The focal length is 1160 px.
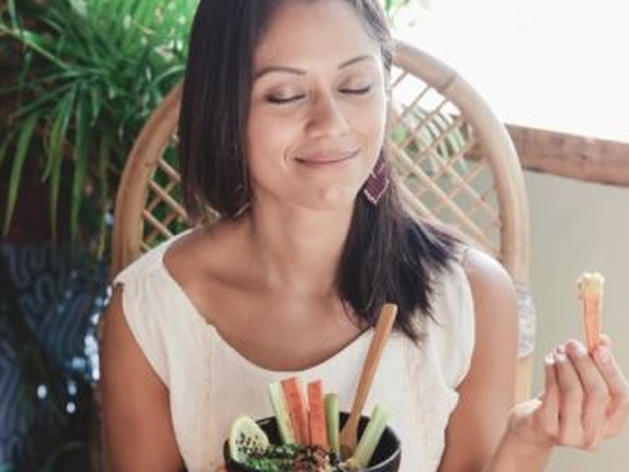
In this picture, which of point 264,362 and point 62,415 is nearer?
point 264,362

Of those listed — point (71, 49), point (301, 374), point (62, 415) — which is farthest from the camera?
point (62, 415)

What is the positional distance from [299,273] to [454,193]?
0.31 meters

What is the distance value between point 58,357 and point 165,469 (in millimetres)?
645

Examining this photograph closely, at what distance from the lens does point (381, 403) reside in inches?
46.1

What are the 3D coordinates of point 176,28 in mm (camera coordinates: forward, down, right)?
(1486, -265, -177)

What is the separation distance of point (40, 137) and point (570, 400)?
36.8 inches

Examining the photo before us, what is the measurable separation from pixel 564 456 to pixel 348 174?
29.9 inches

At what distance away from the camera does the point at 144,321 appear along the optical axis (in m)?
1.20

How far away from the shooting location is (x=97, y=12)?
145cm

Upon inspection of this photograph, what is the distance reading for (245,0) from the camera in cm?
107

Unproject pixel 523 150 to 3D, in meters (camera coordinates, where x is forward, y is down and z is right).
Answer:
(1.60, -0.12, 0.28)

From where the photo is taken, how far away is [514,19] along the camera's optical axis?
1.83 m

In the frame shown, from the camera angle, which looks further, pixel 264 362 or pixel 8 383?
pixel 8 383

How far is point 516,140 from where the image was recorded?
1.61m

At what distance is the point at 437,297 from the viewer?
121 centimetres

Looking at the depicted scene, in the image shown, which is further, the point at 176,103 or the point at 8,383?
the point at 8,383

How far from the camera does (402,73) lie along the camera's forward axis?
149cm

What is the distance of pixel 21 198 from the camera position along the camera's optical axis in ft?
5.67

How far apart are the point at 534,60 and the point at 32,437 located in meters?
0.98

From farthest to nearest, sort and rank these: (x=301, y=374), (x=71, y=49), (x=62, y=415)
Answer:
1. (x=62, y=415)
2. (x=71, y=49)
3. (x=301, y=374)

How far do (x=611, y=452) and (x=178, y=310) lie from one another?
705mm

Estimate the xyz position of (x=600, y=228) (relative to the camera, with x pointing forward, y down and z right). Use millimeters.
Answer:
(1573, -9, 377)
